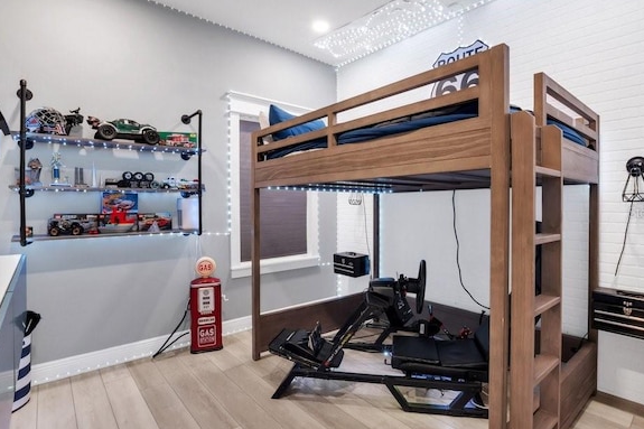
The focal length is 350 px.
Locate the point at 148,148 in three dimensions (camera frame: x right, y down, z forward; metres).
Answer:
(-1.32, -0.51, 2.72)

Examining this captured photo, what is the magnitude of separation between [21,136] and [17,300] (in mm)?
1141

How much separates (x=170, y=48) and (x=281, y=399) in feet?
9.04

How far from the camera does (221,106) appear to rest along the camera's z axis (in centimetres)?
315

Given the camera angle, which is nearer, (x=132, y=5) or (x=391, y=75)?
(x=132, y=5)

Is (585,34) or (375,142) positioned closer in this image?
(375,142)

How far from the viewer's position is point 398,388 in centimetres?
222

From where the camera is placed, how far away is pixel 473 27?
9.17ft

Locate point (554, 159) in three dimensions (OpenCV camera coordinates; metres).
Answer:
(0.96, -0.23, 1.39)

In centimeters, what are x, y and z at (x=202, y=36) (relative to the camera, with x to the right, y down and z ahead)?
(-103, -153, 304)

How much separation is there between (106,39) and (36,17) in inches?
15.4

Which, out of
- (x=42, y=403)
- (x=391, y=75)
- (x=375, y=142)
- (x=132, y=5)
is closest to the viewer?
(x=375, y=142)

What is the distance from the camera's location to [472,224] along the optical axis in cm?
281

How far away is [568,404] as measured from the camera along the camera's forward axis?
1.77 metres

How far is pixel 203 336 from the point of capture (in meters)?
2.80

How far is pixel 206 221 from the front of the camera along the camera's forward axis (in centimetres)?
307

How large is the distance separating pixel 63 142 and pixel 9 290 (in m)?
1.64

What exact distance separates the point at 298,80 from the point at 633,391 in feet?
12.1

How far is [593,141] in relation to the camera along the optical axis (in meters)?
2.05

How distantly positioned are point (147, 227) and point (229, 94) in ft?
4.49

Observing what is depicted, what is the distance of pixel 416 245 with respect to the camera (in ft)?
10.7

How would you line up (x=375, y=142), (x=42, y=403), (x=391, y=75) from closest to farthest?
(x=375, y=142)
(x=42, y=403)
(x=391, y=75)

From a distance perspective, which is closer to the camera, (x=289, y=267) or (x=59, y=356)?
(x=59, y=356)
